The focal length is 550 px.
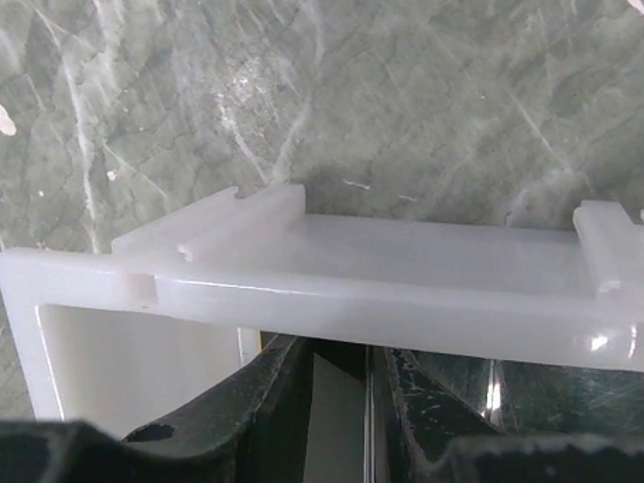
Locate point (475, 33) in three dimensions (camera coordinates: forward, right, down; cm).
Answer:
(14.6, 4.1, -5.5)

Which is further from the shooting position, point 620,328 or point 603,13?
point 603,13

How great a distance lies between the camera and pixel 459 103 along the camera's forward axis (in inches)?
5.99

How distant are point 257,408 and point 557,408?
0.380 ft

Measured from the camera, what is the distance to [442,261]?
0.423ft

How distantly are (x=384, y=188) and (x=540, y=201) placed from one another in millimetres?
45

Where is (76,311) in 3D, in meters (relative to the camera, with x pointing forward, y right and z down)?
(0.119, -0.051, 0.015)

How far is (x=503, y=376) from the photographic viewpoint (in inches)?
6.54

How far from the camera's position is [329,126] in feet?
0.546

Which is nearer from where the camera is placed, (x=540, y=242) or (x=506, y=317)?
(x=506, y=317)

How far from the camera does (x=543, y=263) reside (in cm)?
12.8

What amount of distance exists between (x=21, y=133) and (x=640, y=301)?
20.3 centimetres

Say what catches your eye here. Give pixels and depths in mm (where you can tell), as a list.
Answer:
- dark credit card (338, 462)
- white tray (397, 290): 93 mm

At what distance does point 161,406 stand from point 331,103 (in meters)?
0.097

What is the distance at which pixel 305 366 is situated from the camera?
4.21 inches

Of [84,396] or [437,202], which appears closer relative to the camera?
[84,396]

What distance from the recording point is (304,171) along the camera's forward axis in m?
0.174

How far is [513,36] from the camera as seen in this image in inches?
5.62
